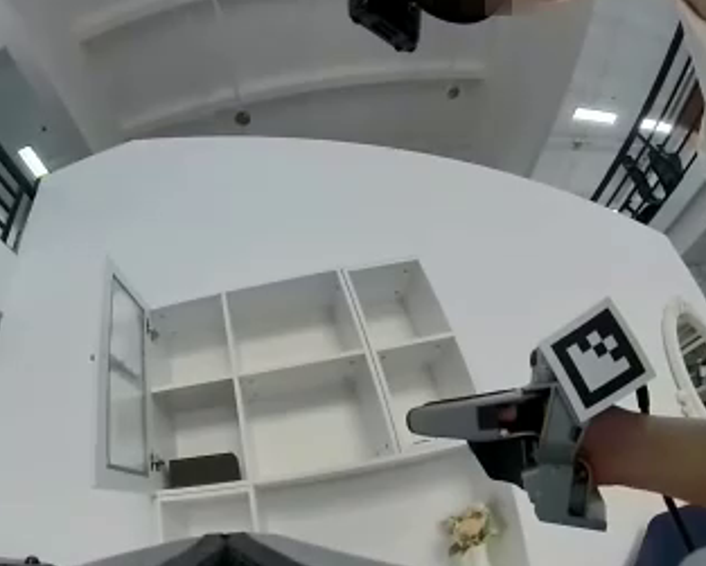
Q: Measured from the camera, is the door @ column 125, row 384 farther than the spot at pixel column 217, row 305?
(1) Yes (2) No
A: (2) No
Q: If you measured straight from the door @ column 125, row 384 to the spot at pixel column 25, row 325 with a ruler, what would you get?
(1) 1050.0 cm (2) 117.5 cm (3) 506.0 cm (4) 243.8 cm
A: (2) 117.5 cm
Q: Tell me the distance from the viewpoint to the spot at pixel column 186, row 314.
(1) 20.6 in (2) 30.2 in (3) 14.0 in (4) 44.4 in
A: (4) 44.4 in
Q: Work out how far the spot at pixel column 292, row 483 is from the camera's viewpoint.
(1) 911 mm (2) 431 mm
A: (1) 911 mm
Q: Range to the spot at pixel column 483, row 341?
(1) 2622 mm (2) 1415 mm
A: (2) 1415 mm
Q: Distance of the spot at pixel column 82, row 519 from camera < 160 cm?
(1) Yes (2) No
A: (1) Yes
